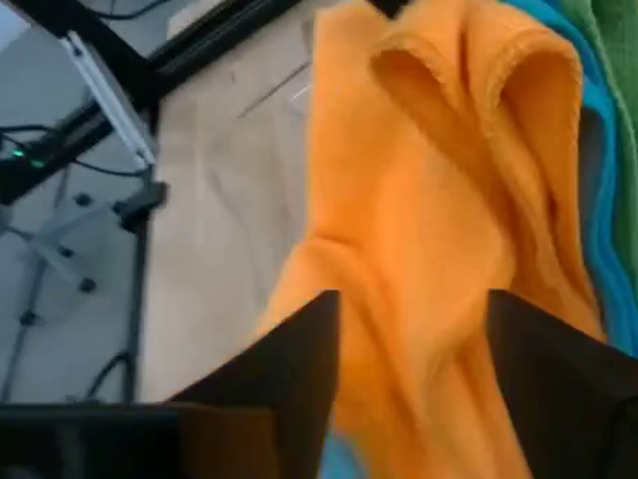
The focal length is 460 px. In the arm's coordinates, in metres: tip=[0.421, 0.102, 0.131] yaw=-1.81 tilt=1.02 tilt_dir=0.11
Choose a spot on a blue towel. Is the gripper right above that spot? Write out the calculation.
Blue towel: at (596, 157)
Going straight down, the gripper lands at: (450, 329)
Gap right in the picture ≈ 0.047 m
Gap up in the picture ≈ 0.035 m
Picture right, in the arm's axes = (cos(yaw), sin(yaw)) = (cos(-1.81), sin(-1.81)) = (-0.237, -0.972)
Picture up, in the arm's axes = (-sin(yaw), cos(yaw)) = (0.972, -0.237)
Move = gap right × picture right + gap up × picture up = 0.047 × (-0.237, -0.972) + 0.035 × (0.972, -0.237) = (0.023, -0.054) m
Goal = tip + move = (0.421, 0.102) + (0.023, -0.054) = (0.444, 0.048) m
Length of the move = √(0.023² + (-0.054)²) = 0.059 m
Lined up (within 0.02 m)? 0.059 ≥ 0.02, so no
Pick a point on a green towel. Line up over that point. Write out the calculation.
Green towel: at (621, 40)
Going straight down, the gripper lands at: (450, 329)
Gap right in the picture ≈ 0.060 m
Gap up in the picture ≈ 0.058 m
Picture right, in the arm's axes = (cos(yaw), sin(yaw)) = (cos(-1.81), sin(-1.81)) = (-0.237, -0.972)
Picture up, in the arm's axes = (-sin(yaw), cos(yaw)) = (0.972, -0.237)
Move = gap right × picture right + gap up × picture up = 0.060 × (-0.237, -0.972) + 0.058 × (0.972, -0.237) = (0.042, -0.072) m
Goal = tip + move = (0.421, 0.102) + (0.042, -0.072) = (0.463, 0.030) m
Length of the move = √(0.042² + (-0.072)²) = 0.083 m
Lined up before the move (within 0.02 m)? 0.083 ≥ 0.02, so no
